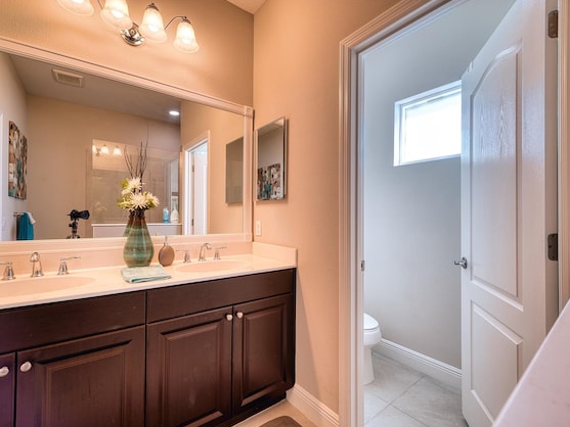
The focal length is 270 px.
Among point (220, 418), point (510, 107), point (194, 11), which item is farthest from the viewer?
point (194, 11)

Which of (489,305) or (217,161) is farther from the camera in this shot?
(217,161)

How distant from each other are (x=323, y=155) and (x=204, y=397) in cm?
141

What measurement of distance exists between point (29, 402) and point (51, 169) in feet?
3.54

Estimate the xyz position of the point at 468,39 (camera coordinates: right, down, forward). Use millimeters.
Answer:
(1273, -1212, 1858)

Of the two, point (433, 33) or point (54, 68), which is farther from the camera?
point (433, 33)

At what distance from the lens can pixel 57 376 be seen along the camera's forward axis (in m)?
1.01

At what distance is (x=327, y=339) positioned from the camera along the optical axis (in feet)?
4.85

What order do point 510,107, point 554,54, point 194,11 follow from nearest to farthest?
point 554,54 → point 510,107 → point 194,11

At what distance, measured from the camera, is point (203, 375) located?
4.37 feet

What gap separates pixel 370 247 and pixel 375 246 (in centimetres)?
4

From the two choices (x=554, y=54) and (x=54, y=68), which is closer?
(x=554, y=54)

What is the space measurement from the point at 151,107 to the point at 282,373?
73.4 inches

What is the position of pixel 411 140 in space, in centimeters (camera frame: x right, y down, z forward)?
(109, -63, 229)

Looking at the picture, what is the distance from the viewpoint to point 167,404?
123cm

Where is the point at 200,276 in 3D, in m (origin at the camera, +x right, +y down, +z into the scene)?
(-0.43, 0.32, 1.34)

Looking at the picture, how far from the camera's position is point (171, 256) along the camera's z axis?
166 centimetres

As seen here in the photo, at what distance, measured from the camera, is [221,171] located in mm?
2028

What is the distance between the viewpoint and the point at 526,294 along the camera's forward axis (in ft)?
3.28

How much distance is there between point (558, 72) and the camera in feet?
2.76

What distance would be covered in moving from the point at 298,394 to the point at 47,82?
2256mm

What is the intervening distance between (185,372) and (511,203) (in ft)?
5.39

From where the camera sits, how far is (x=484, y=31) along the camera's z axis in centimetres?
179
